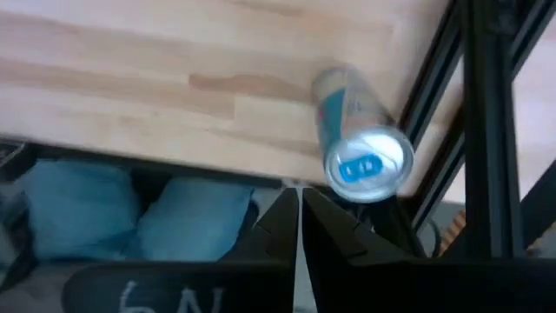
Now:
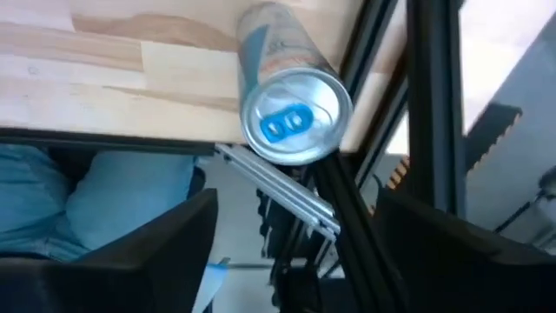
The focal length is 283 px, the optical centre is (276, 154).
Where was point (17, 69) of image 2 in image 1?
[145, 112]
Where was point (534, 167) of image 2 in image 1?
out of view
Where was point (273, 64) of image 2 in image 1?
[352, 122]
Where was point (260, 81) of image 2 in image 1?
[342, 135]
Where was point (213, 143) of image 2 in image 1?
[280, 178]
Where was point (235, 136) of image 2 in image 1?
[301, 173]
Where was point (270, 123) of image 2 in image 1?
[347, 167]
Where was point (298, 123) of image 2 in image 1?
[369, 168]
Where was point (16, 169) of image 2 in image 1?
[108, 188]
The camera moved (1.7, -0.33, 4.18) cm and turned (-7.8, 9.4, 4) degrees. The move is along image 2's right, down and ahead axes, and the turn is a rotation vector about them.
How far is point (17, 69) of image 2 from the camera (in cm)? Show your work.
Same point in image 1: (145, 112)
Lens distortion: small
With the camera's turn undone = (145, 112) rotated by (7.8, -9.4, -4) degrees = (74, 78)
Shift in x = 74 - 17 = 57 px
Pixels from centre = 74 - 276 = -202 px
Depth = (focal length × move right - pixels from centre × move ahead) / shift = (283 × 1.7 - (-202) × 4.18) / 57 = (481.1 - (-844.36)) / 57 = 1325.46 / 57 = 23.3 cm
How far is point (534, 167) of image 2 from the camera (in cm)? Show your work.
Same point in image 1: out of view, so can't triangulate
Depth ≈ 139.3 cm
